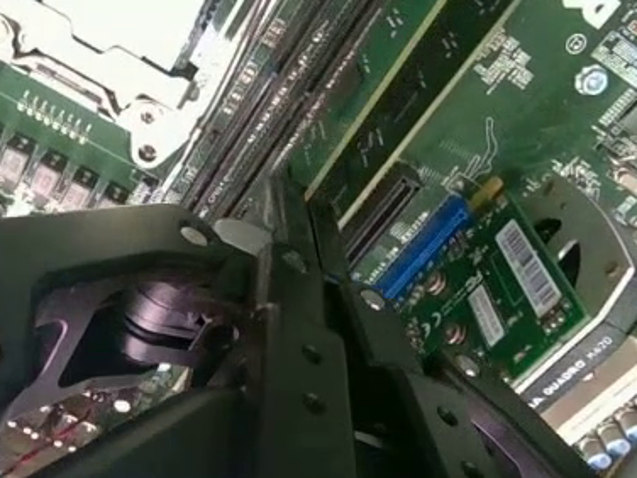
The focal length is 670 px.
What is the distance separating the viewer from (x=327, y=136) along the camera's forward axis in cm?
17.7

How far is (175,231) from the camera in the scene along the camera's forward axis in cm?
11.6

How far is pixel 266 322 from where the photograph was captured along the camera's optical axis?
100mm

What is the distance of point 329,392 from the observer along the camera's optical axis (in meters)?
0.090

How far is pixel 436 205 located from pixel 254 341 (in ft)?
0.397

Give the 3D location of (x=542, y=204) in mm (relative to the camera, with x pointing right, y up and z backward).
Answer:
(56, 9, -176)

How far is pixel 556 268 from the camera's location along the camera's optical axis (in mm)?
156

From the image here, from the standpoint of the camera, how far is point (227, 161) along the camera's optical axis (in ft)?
0.645

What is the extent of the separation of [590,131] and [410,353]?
10.9cm

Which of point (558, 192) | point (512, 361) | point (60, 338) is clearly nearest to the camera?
point (60, 338)

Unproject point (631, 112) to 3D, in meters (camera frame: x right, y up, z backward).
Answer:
(0.084, 0.034, -0.193)

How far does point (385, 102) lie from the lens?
7.15 inches

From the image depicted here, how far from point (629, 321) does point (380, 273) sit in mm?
86

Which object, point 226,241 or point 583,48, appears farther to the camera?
point 583,48

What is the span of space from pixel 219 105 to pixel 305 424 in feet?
0.409

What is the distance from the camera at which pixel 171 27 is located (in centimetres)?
17.1

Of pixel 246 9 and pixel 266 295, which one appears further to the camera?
pixel 246 9

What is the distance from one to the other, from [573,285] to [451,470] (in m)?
0.081

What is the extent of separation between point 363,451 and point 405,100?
103 millimetres

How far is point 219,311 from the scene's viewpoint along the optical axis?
11.5 centimetres

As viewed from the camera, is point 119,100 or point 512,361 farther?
point 119,100

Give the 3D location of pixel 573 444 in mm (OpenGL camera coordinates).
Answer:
(96, -78, -262)

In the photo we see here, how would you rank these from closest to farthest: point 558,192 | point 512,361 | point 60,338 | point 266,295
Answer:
point 60,338 < point 266,295 < point 512,361 < point 558,192
